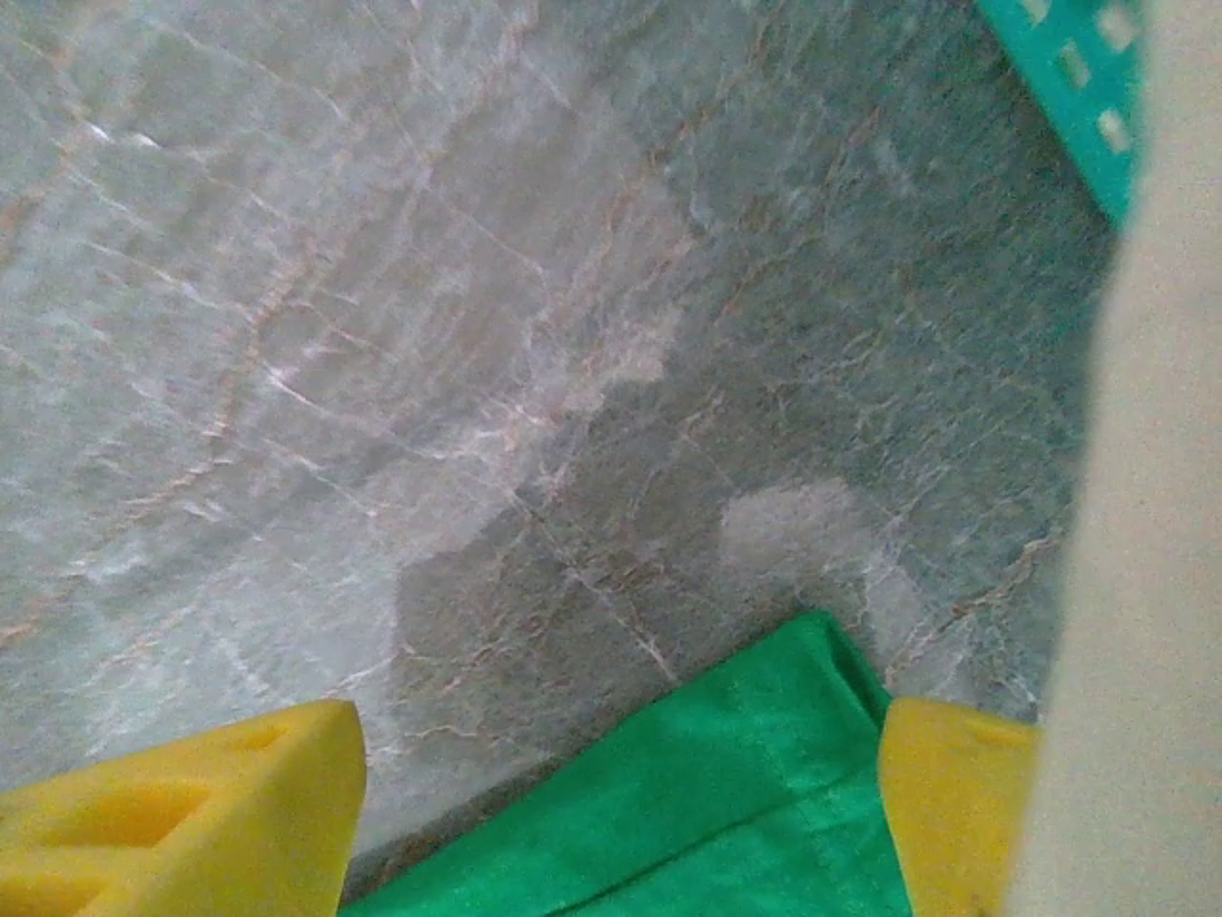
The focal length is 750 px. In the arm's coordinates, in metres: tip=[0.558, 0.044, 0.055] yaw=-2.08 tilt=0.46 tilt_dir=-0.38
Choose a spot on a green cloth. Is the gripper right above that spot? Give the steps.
Green cloth: at (732, 803)
Spot straight below the gripper: (633, 662)
Error right in the picture ≈ 0.016 m
Error up in the picture ≈ -0.023 m
Picture right, in the arm's axes = (cos(yaw), sin(yaw)) = (cos(-2.08), sin(-2.08)) = (-0.487, -0.873)
Picture up, in the arm's axes = (-sin(yaw), cos(yaw)) = (0.873, -0.487)
Move = error right · picture right + error up · picture up = 0.016 · (-0.487, -0.873) + (-0.023) · (0.873, -0.487) = (-0.028, -0.003) m
Target = tip + move = (0.558, 0.044) + (-0.028, -0.003) = (0.530, 0.041) m
Length of the move = √((-0.028)² + (-0.003)²) = 0.028 m
Lined up (within 0.02 m)? 0.028 ≥ 0.02, so no
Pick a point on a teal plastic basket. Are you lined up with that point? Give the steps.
Teal plastic basket: at (1072, 48)
Spot straight below the gripper: (633, 662)
Error right in the picture ≈ 0.062 m
Error up in the picture ≈ 0.091 m
Picture right, in the arm's axes = (cos(yaw), sin(yaw)) = (cos(-2.08), sin(-2.08)) = (-0.487, -0.873)
Picture up, in the arm's axes = (-sin(yaw), cos(yaw)) = (0.873, -0.487)
Move = error right · picture right + error up · picture up = 0.062 · (-0.487, -0.873) + 0.091 · (0.873, -0.487) = (0.049, -0.098) m
Target = tip + move = (0.558, 0.044) + (0.049, -0.098) = (0.607, -0.054) m
Length of the move = √(0.049² + (-0.098)²) = 0.110 m
Lined up (within 0.02 m)? 0.110 ≥ 0.02, so no
